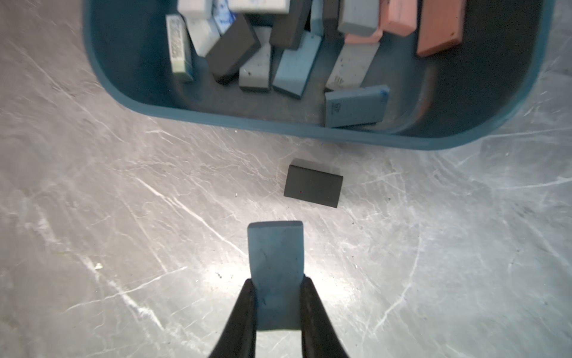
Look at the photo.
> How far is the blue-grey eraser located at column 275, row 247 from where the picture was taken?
86 mm
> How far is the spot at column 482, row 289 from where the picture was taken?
161 mm
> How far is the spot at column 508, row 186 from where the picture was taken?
157 mm
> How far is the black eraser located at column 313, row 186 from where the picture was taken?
162 mm
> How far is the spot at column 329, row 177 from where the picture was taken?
161 mm
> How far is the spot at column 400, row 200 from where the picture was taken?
165 mm
